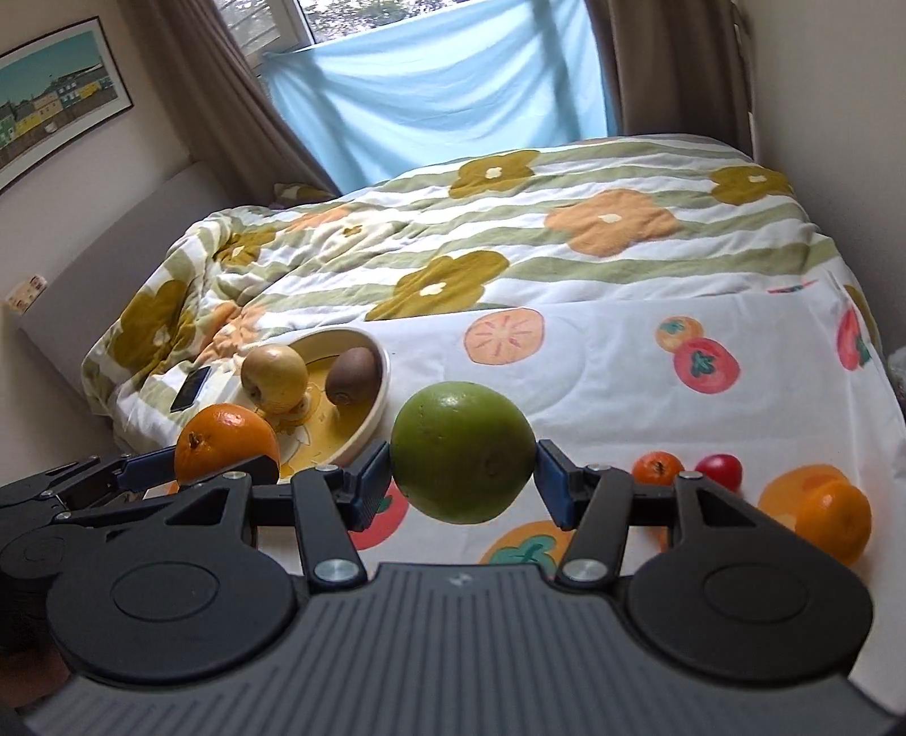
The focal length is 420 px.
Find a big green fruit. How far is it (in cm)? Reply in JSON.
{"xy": [462, 453], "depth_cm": 11.8}
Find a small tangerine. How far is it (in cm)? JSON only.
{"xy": [657, 469], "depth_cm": 23.9}
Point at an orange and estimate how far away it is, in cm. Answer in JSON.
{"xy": [227, 445], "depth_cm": 17.9}
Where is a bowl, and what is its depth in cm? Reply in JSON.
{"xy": [381, 397], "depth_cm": 35.1}
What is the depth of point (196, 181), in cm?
142.7
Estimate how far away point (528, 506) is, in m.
0.28
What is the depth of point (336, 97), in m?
1.45
